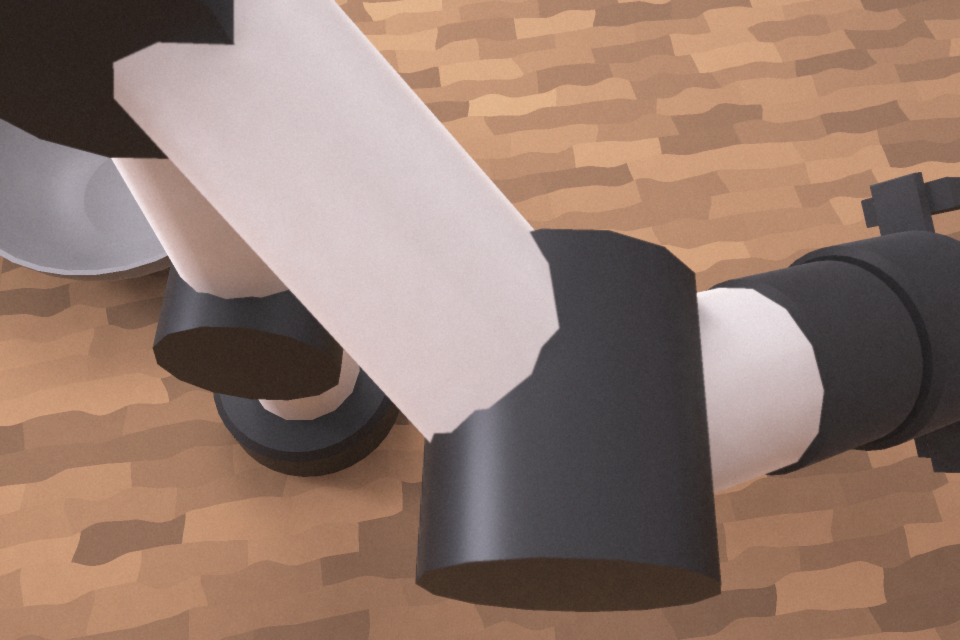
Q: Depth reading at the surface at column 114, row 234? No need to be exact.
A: About 22 inches
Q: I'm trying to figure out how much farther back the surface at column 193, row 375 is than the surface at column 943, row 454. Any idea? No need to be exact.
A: About 2 inches
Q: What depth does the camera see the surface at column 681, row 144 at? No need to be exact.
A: About 23 inches
